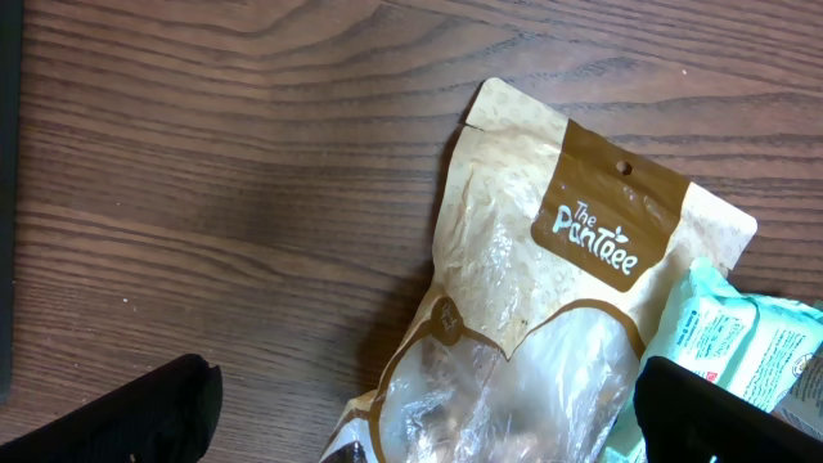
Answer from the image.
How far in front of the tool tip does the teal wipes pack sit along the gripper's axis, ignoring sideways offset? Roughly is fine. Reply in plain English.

The fingertips would come level with the teal wipes pack after a forward move of 7 cm.

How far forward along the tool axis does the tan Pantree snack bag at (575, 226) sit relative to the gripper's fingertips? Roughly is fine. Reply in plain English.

Projected onto the approach axis, the distance from the fingertips to the tan Pantree snack bag comes to 9 cm.

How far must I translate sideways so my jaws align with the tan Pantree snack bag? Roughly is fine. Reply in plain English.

To be in line with the tan Pantree snack bag, the fingertips should slide 7 cm right.

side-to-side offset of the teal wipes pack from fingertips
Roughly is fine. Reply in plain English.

The left/right gap between the gripper fingers and the teal wipes pack measures 15 cm right.

